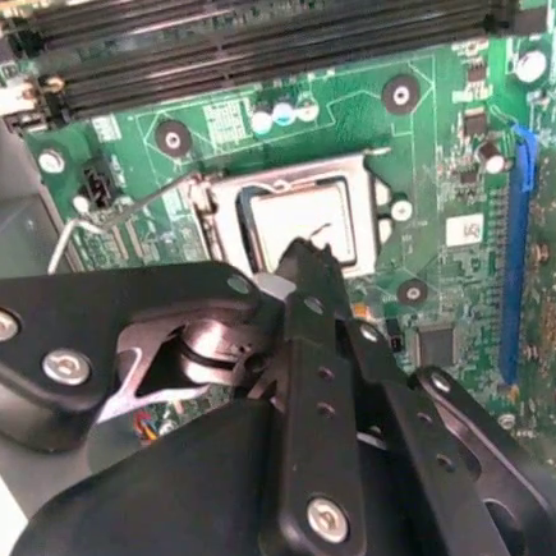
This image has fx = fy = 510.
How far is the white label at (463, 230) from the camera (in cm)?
18.4
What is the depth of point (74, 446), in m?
0.073
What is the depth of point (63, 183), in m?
0.179
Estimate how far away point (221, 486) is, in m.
0.070
